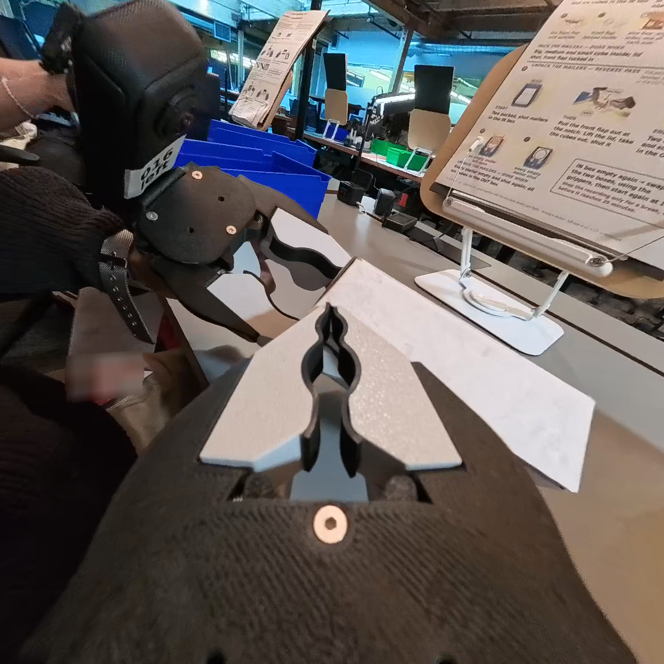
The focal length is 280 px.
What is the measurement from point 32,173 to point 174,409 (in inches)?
9.25

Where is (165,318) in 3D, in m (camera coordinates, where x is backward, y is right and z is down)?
(-0.701, -0.420, -0.034)

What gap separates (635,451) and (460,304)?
0.868 ft

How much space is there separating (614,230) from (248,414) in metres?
0.413

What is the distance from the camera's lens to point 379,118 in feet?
8.771

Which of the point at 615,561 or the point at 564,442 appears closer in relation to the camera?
the point at 564,442

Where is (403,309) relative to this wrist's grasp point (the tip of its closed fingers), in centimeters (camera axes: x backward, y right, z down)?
(-0.3, 4.0, 0.2)

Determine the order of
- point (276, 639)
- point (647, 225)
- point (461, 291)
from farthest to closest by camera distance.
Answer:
point (461, 291) > point (647, 225) > point (276, 639)

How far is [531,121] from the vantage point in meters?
0.354

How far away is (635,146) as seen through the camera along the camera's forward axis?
0.964 ft

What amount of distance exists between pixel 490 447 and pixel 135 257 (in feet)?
0.773

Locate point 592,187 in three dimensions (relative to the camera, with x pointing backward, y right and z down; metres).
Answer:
(-0.310, 0.290, -0.160)

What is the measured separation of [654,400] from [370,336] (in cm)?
49.5

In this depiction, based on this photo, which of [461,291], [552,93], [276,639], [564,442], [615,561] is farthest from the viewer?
[461,291]

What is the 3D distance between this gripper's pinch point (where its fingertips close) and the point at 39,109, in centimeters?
89.7

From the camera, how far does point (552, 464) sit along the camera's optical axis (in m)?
0.128

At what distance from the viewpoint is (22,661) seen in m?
0.120

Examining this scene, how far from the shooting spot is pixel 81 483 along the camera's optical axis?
17.8 centimetres

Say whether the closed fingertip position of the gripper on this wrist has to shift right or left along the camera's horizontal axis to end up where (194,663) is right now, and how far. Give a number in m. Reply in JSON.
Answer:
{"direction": "left", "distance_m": 0.018}

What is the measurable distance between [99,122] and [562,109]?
0.472 metres

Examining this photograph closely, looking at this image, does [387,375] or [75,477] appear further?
[75,477]

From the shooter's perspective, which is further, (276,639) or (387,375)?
(387,375)

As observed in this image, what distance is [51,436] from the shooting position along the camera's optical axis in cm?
18.2

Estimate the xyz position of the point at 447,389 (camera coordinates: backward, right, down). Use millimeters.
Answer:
(-84, 35, 17)

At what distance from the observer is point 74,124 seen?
0.863m

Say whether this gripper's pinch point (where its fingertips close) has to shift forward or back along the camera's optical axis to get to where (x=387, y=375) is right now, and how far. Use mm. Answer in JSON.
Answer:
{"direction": "back", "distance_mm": 64}

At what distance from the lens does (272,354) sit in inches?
3.84
